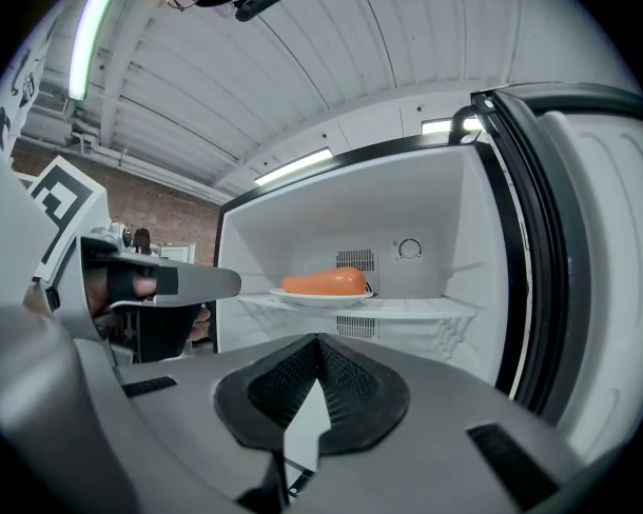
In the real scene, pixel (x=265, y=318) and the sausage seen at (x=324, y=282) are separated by 7.9 inches, point to point.
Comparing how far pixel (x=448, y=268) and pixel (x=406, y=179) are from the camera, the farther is pixel (x=448, y=268).
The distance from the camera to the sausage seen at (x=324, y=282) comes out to 8.5 inches.
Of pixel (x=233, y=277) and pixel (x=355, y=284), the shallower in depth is pixel (x=233, y=277).
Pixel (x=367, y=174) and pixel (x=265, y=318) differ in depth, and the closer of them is pixel (x=367, y=174).
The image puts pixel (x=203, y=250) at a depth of 93.0 inches.
